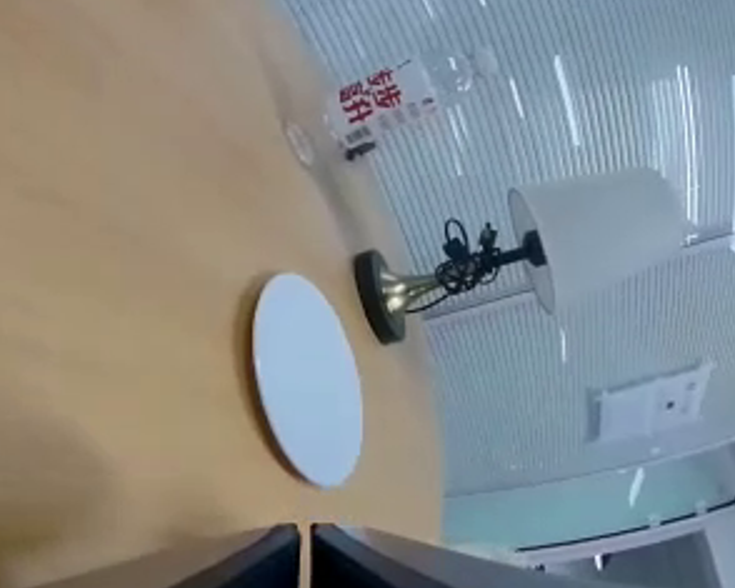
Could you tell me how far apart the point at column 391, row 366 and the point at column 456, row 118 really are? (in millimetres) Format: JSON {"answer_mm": 694}
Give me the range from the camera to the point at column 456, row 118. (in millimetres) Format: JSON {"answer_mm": 915}
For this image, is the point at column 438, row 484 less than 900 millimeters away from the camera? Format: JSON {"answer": true}
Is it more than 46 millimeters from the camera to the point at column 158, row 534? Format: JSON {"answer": true}
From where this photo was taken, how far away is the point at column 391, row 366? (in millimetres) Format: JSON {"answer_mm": 511}
